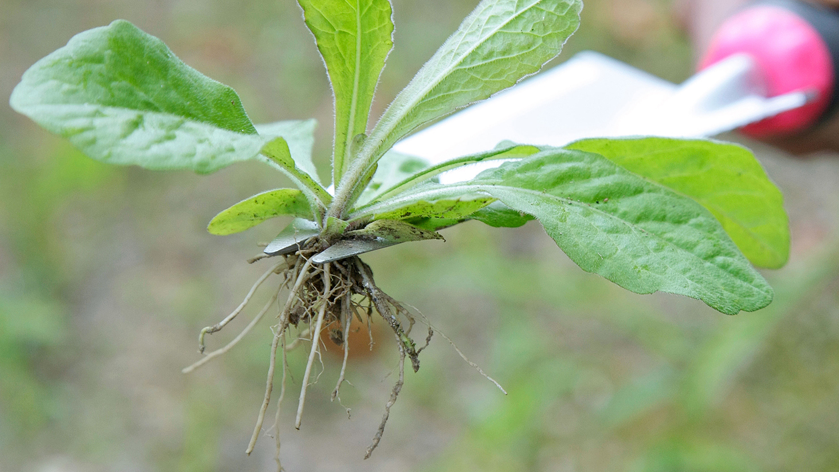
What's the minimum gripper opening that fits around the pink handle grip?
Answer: 3.8 cm
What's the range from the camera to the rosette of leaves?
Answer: 25.4 cm
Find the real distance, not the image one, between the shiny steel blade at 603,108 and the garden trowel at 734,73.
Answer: 4.3 cm
